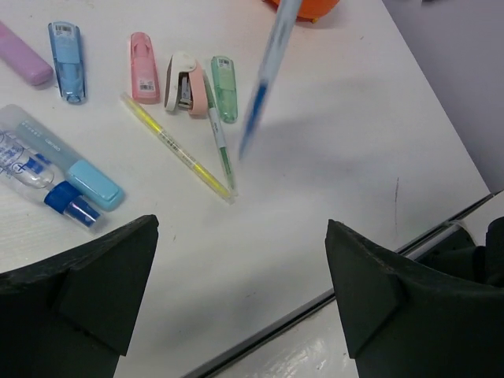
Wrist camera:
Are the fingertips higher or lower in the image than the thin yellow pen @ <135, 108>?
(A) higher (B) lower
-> (B)
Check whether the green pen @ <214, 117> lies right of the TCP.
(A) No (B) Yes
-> (A)
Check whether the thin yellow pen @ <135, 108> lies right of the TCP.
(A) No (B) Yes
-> (A)
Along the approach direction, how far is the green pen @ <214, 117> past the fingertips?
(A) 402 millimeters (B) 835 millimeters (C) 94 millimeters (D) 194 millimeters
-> (D)
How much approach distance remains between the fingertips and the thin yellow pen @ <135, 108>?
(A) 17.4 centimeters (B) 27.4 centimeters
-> (A)
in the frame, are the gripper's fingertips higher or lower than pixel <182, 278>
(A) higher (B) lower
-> (A)
